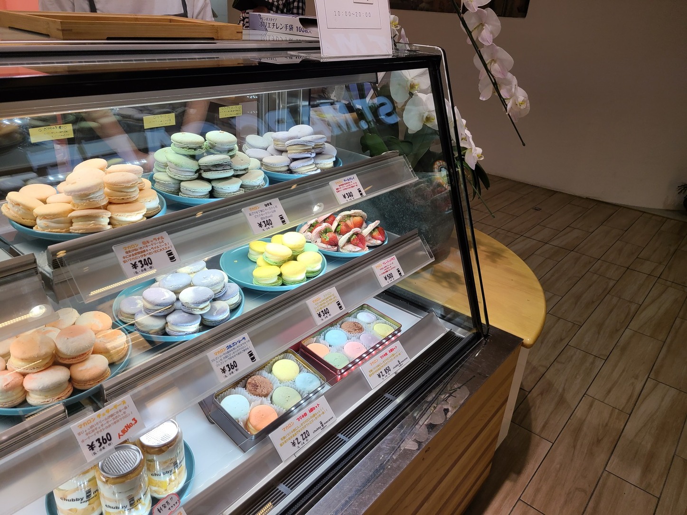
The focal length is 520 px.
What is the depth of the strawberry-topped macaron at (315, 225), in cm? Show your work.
Endpoints: (304, 235), (335, 216)
True span ≈ 8.6 cm
Span in the image = √((335 − 304)² + (235 − 216)²) = 36 px
Distance from the camera = focal length × true span / span in the image = 520 × 8.6 / 36 = 124.2 cm
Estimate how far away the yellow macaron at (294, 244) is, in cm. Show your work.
Endpoints: (281, 242), (306, 242)
True span ≈ 5.3 cm
Span in the image = 306 − 281 = 25 px
Distance from the camera = focal length × true span / span in the image = 520 × 5.3 / 25 = 110.2 cm
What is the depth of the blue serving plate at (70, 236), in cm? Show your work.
Endpoints: (19, 232), (167, 208)
True span ≈ 23.9 cm
Span in the image = √((167 − 19)² + (232 − 208)²) = 150 px
Distance from the camera = focal length × true span / span in the image = 520 × 23.9 / 150 = 82.9 cm
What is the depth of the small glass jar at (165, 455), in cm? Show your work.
Endpoints: (161, 423), (176, 493)
True span ≈ 11.5 cm
Span in the image = √((176 − 161)² + (493 − 423)²) = 72 px
Distance from the camera = focal length × true span / span in the image = 520 × 11.5 / 72 = 83.1 cm
